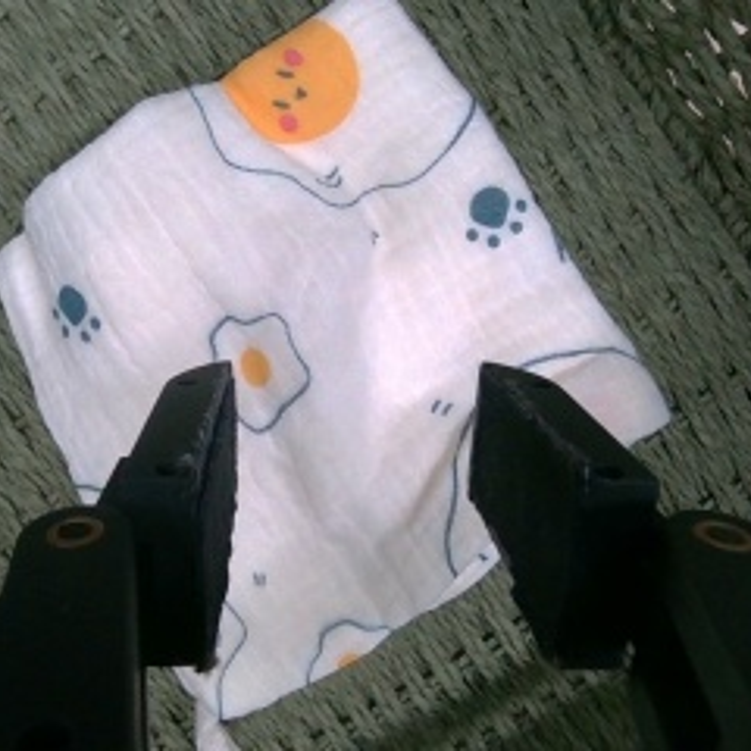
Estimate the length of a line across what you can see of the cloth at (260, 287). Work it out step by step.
Actual span: about 15.3 cm
Opposite edges: (144, 105), (455, 594)
Span in pixels = sqrt((455 - 144)^2 + (594 - 105)^2) = 580 px
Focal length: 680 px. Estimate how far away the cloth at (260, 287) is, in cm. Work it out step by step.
Depth = focal length * actual span / span in pixels = 680 * 15.3 / 580 = 17.9 cm
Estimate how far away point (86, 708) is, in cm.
4.8
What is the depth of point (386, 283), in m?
0.177
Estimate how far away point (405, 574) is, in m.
0.184
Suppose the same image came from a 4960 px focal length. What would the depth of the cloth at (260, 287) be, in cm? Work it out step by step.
Depth = focal length * actual span / span in pixels = 4960 * 15.3 / 580 = 130.8 cm
